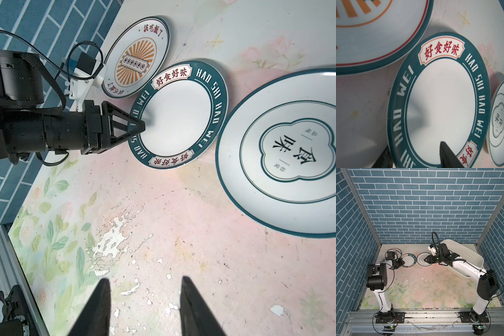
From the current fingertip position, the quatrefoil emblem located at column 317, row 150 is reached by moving 20.1 cm to the right, 0.2 cm up and 15.4 cm forward.
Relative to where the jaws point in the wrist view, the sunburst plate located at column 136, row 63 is 8.2 cm up.
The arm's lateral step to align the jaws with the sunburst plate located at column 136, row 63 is 1.0 cm to the left.
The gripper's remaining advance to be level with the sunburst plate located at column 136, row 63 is 42.6 cm.
